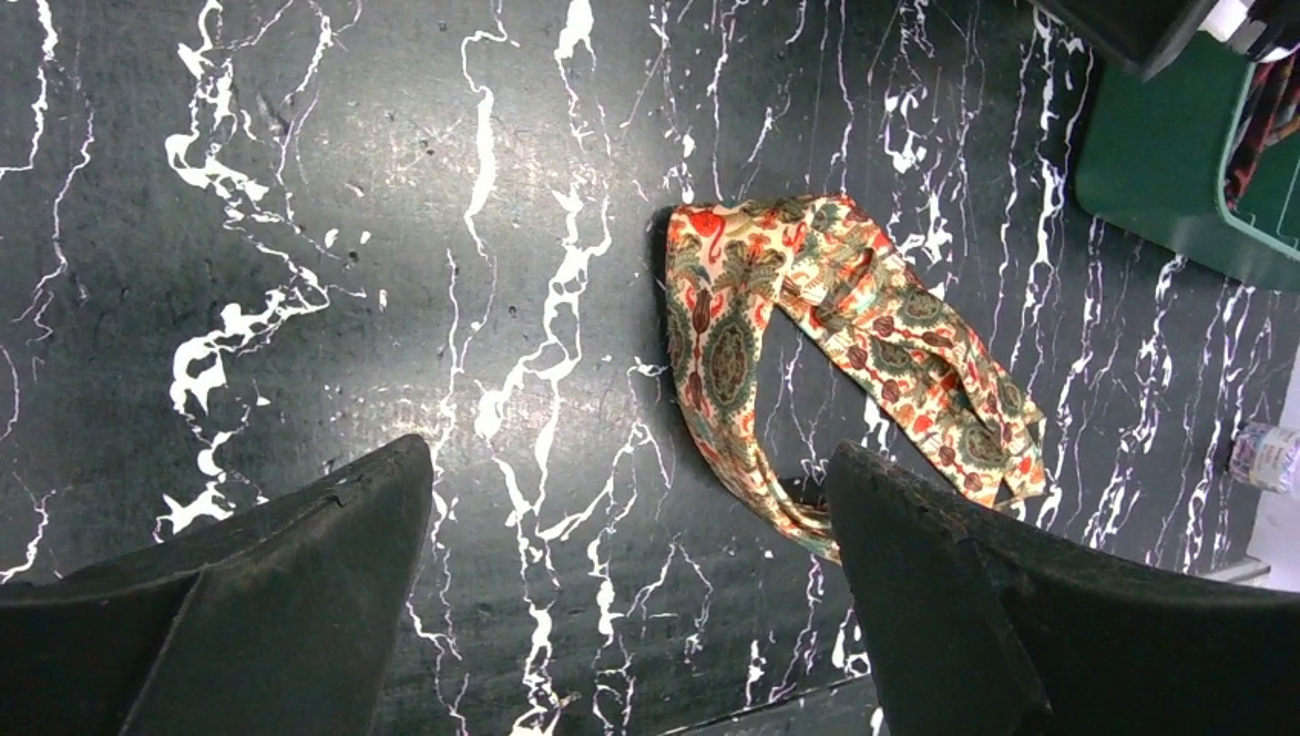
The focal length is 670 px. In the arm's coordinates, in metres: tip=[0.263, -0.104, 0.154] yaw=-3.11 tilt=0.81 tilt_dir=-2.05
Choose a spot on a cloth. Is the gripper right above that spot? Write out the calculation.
Cloth: pixel (900, 338)
Spot straight below the gripper: (477, 358)
Gap right in the picture ≈ 0.229 m
Gap up in the picture ≈ -0.004 m
Picture right, in the arm's axes = (cos(yaw), sin(yaw)) = (cos(-3.11), sin(-3.11)) = (-1.000, -0.032)
Picture up, in the arm's axes = (-sin(yaw), cos(yaw)) = (0.032, -1.000)
Move = gap right × picture right + gap up × picture up = 0.229 × (-1.000, -0.032) + (-0.004) × (0.032, -1.000) = (-0.229, -0.003) m
Target = tip + move = (0.263, -0.104) + (-0.229, -0.003) = (0.034, -0.107) m
Distance to move = √((-0.229)² + (-0.003)²) = 0.229 m
Lined up (within 0.02 m)? 0.229 ≥ 0.02, so no
